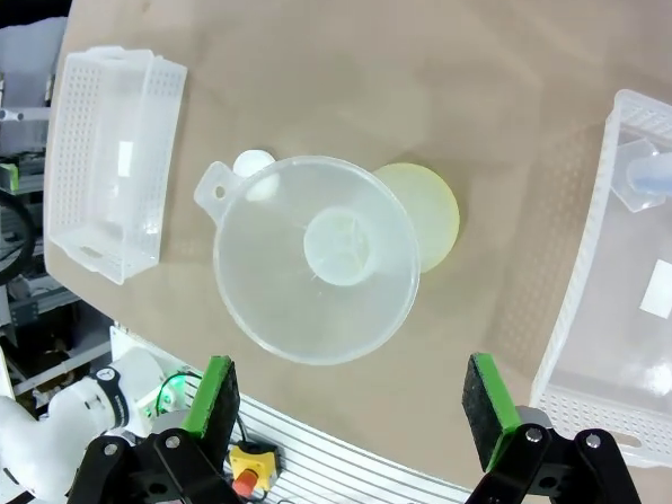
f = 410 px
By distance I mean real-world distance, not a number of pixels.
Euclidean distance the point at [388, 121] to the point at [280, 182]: 0.216m
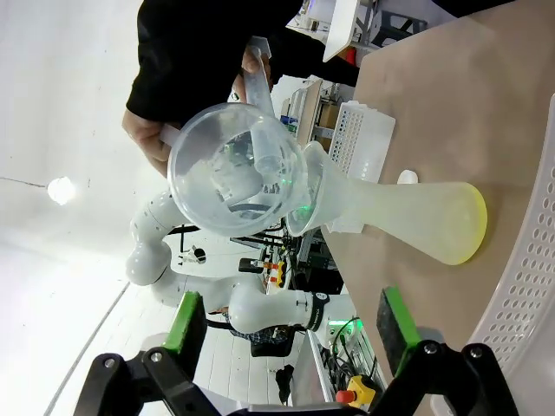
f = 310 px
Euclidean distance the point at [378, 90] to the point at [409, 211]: 0.533m
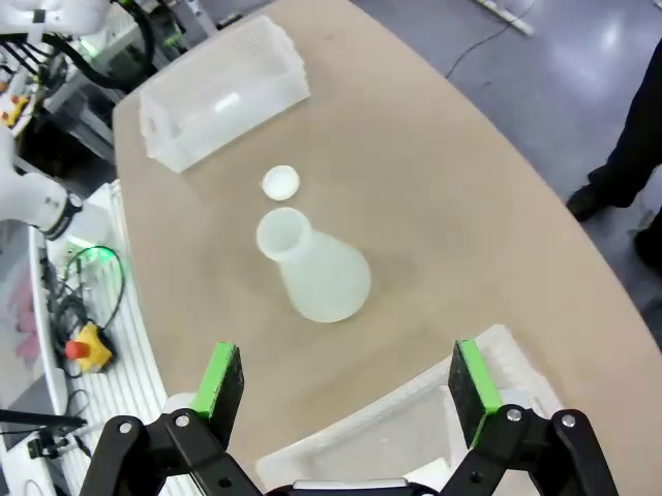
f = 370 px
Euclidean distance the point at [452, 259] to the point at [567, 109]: 1.544m
